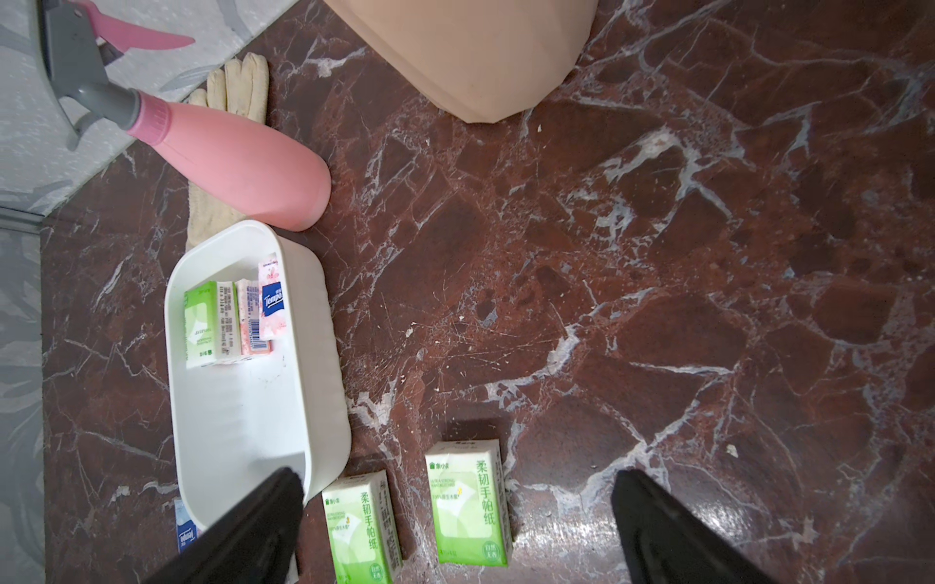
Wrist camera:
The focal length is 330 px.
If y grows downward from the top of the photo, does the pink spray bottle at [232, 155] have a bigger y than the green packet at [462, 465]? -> no
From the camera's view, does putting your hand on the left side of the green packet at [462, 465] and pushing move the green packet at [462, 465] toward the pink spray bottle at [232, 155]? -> no
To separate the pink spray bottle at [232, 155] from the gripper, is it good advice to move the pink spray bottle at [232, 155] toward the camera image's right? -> no
